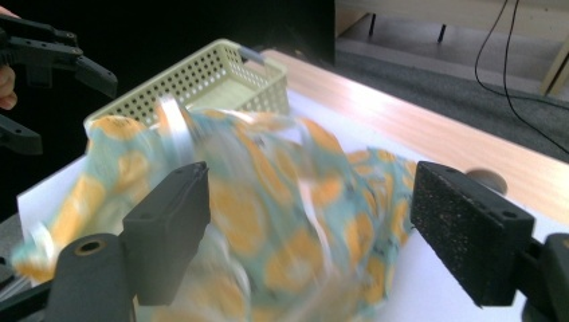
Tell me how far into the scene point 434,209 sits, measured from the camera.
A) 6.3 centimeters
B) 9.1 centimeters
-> B
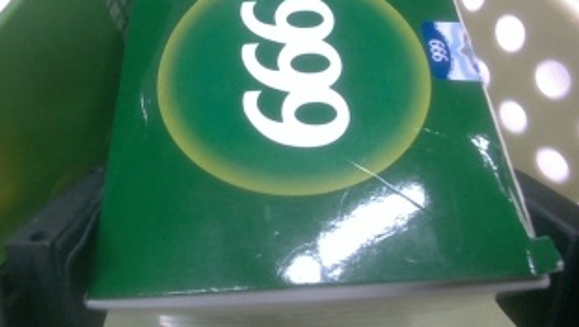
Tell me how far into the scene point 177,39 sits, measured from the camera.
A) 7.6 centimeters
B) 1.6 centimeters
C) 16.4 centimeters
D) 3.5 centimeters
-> A
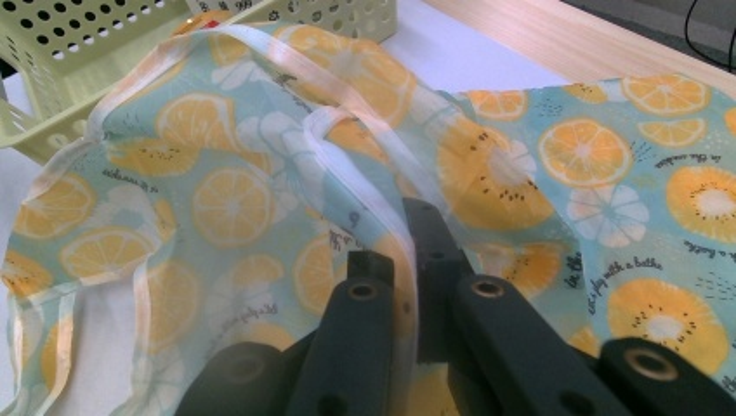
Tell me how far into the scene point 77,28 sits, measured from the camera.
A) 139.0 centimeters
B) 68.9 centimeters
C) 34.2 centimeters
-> C
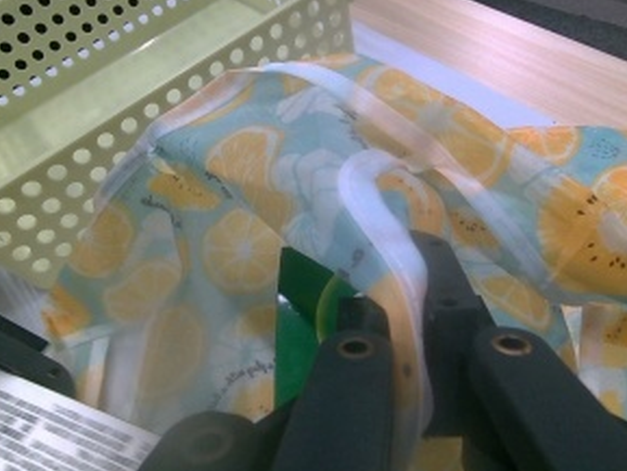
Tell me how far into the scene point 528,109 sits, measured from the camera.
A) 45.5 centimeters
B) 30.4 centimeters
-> B
